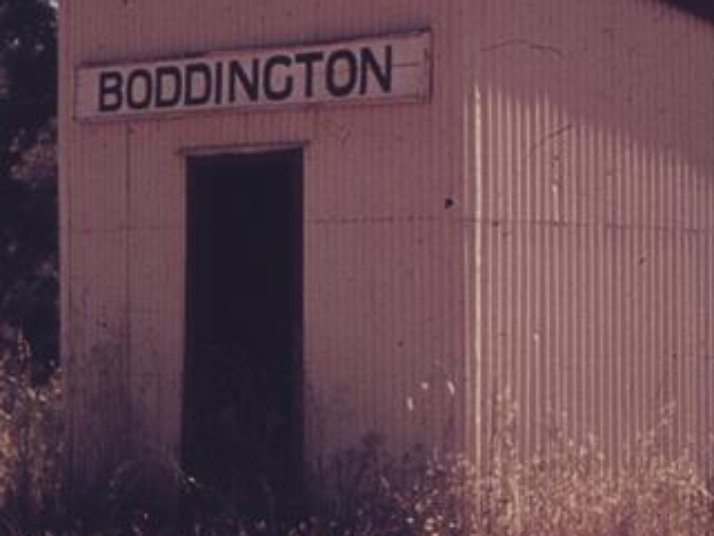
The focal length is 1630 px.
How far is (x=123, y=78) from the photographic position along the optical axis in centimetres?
1156

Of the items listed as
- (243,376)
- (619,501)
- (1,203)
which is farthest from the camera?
(1,203)

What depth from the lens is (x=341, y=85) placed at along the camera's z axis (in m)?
10.5

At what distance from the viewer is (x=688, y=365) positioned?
11732 millimetres

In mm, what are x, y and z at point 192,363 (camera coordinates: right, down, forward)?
(-1135, 659, 11170)

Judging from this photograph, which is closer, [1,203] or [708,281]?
[708,281]

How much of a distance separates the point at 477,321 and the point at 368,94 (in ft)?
5.30

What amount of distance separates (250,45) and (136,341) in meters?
2.26

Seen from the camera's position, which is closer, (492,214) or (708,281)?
(492,214)

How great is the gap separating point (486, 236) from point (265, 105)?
1.82 m

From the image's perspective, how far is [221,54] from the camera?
11.0m

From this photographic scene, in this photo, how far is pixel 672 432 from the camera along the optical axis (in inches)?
453

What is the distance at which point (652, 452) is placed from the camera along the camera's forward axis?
11.3 metres

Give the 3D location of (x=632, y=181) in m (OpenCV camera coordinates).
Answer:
(1.89, -0.60, 11.31)

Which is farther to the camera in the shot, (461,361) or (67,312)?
(67,312)

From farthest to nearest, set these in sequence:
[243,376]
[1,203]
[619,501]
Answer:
[1,203], [243,376], [619,501]

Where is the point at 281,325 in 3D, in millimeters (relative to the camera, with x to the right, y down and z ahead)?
(-587, 447, 12576)

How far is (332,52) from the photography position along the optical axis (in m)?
10.5

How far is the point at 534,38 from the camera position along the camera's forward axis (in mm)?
10553

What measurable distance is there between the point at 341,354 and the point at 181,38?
2567 millimetres

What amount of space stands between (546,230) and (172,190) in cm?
262

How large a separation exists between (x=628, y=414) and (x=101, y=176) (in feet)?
13.4

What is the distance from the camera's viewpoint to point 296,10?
1076cm
